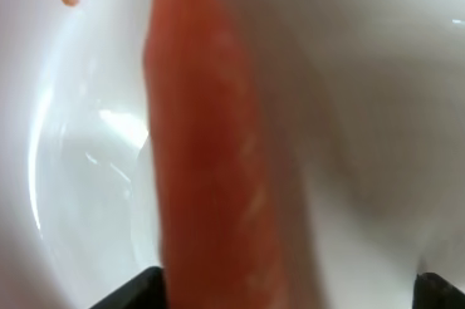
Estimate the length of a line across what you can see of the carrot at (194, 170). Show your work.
Actual span ≈ 2.2 cm
Edge pixels: (156, 176), (264, 160)
Apparent span = √((264 - 156)² + (176 - 160)²) = 109 px
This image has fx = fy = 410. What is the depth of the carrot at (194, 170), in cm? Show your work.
Distance from the camera = focal length · actual span / apparent span = 410 · 2.2 / 109 = 8.3 cm
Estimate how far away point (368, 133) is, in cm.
8.3
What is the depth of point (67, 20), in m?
0.071
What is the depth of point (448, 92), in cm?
7.9
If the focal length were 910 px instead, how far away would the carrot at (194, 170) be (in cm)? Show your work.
Distance from the camera = focal length · actual span / apparent span = 910 · 2.2 / 109 = 18.4 cm
